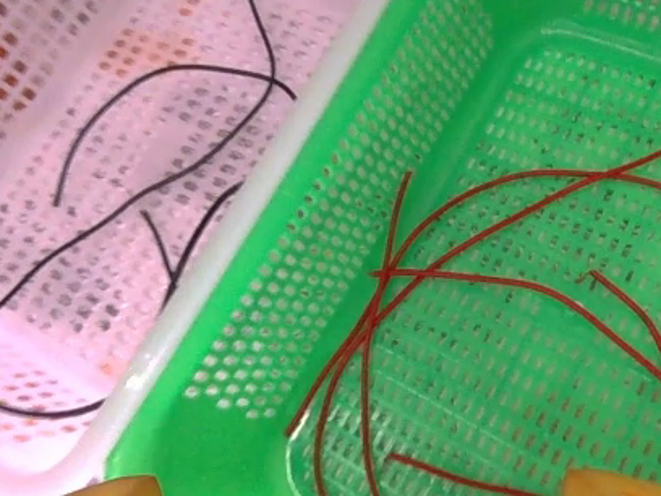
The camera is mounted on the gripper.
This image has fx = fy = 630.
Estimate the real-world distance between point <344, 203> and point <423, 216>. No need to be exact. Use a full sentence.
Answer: The distance of point <344, 203> from point <423, 216> is about 0.06 m.
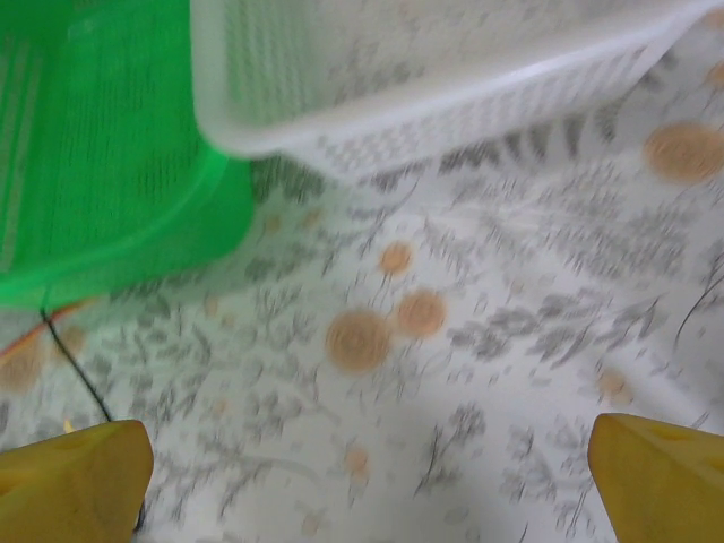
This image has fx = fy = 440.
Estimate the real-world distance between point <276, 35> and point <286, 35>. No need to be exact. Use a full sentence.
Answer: The distance of point <276, 35> from point <286, 35> is about 0.02 m.
